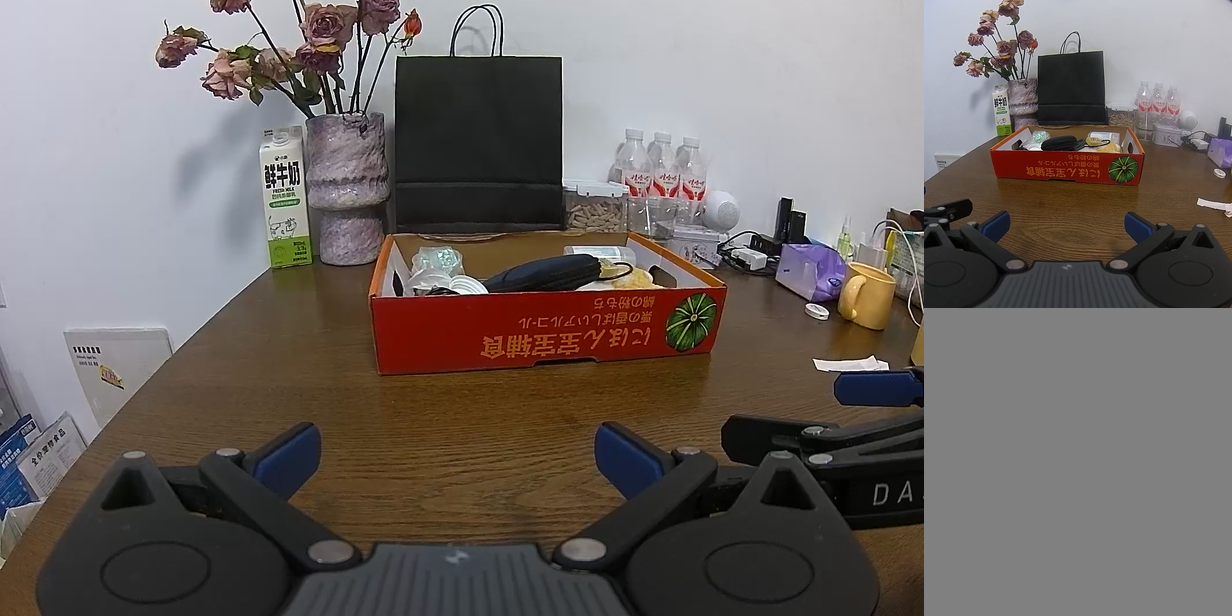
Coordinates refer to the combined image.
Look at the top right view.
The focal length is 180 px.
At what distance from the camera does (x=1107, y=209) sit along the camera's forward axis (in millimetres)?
284

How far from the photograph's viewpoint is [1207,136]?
2.045ft

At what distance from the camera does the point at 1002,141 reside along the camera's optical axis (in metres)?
0.415

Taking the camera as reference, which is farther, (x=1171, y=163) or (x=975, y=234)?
(x=1171, y=163)

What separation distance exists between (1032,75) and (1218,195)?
814 mm

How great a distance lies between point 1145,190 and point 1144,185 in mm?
19

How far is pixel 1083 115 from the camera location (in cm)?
64.6

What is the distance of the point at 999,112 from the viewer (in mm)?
718

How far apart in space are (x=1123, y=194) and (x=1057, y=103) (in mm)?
456

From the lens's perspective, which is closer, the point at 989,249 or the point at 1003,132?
the point at 989,249

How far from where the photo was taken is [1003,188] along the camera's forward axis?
348mm

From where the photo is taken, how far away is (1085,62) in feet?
1.891

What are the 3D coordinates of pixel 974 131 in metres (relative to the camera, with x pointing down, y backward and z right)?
(-0.146, -0.901, -0.600)

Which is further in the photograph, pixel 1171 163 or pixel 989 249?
pixel 1171 163

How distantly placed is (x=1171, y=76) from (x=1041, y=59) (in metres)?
0.532

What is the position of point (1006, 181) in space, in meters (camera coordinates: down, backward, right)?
(0.060, -0.376, -0.162)

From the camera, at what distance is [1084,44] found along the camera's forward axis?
2.112ft

